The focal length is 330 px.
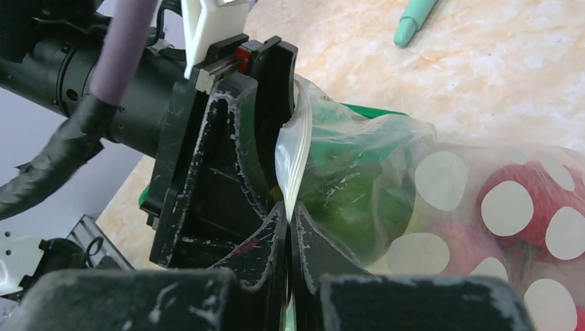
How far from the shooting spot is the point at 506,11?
0.403m

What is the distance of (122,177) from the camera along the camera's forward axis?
2.576 feet

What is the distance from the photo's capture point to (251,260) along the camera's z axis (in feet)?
0.274

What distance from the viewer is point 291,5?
750 mm

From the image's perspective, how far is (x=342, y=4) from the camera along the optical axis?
62.9cm

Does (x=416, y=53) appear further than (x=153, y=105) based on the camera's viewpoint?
Yes

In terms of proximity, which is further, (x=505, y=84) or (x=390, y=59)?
(x=390, y=59)

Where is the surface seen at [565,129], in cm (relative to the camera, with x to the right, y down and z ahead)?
(25.1, -3.3, 29.3)

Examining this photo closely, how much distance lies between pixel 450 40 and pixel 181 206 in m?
0.427

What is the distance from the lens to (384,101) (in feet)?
1.430

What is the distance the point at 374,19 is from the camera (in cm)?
54.6

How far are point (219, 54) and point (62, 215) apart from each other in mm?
764

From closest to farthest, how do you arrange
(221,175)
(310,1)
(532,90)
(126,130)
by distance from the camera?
(221,175) < (126,130) < (532,90) < (310,1)

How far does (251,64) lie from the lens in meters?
0.160

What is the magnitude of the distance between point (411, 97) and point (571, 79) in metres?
0.159

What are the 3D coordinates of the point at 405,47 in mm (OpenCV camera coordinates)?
(163, -171, 469)

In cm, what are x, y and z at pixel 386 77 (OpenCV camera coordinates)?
(13.2, -12.4, 45.8)

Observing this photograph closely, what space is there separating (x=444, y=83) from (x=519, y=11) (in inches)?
5.10

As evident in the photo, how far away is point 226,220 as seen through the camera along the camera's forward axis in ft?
0.505

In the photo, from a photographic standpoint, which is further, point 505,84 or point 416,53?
point 416,53

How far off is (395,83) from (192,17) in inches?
14.44

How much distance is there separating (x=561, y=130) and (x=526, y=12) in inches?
7.12

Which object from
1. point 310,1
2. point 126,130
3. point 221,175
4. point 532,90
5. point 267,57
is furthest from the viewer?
point 310,1
